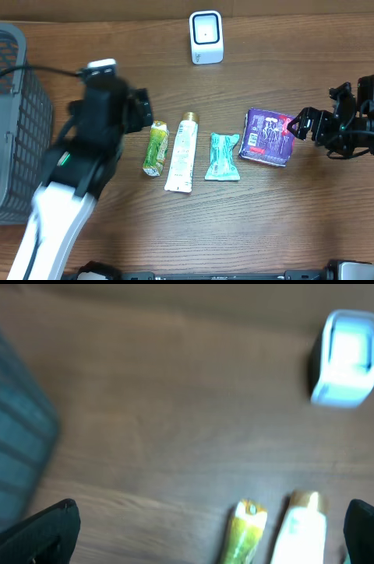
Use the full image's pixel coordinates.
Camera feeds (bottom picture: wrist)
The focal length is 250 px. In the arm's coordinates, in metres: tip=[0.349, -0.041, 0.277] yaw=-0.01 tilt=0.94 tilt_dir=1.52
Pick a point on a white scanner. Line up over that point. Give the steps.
White scanner: at (346, 358)
Going straight down, the gripper lands at: (193, 544)
Gap right in the picture ≈ 0.236 m
Gap up in the picture ≈ 0.271 m
Picture right, in the arm's axes = (cos(yaw), sin(yaw)) = (cos(-0.01), sin(-0.01)) = (1.000, -0.010)
Picture up, in the arm's axes = (-sin(yaw), cos(yaw)) = (0.010, 1.000)
Move = gap right × picture right + gap up × picture up = 0.236 × (1.000, -0.010) + 0.271 × (0.010, 1.000) = (0.239, 0.269) m
Goal = tip + move = (0.349, -0.041) + (0.239, 0.269) = (0.588, 0.228) m
Distance to move = √(0.239² + 0.269²) = 0.360 m
Lined up already (within 0.02 m)? 0.360 ≥ 0.02, so no
